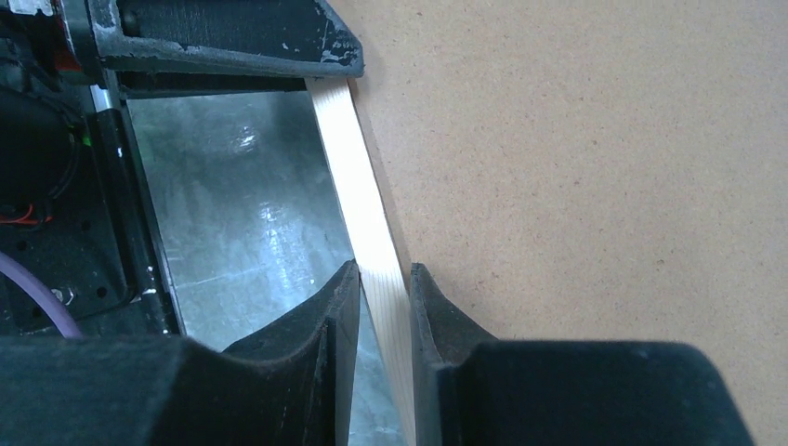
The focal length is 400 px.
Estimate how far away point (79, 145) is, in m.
0.233
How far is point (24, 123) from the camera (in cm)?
20.2
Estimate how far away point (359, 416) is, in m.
0.065
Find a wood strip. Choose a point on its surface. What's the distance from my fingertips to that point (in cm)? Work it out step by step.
Where the fingertips would meet: pixel (385, 272), depth ≈ 14.9 cm
Wood strip: pixel (343, 143), depth ≈ 14.4 cm
Ahead = object depth - fingertip depth = 14.4 - 14.9 = -0.5 cm
Right of the fingertips ≈ -1.5 cm
Down from the fingertips ≈ -4.6 cm
Distance = √(ahead² + right² + down²) = √((-0.5)² + (-1.5)² + (-4.6)²) = 4.9 cm
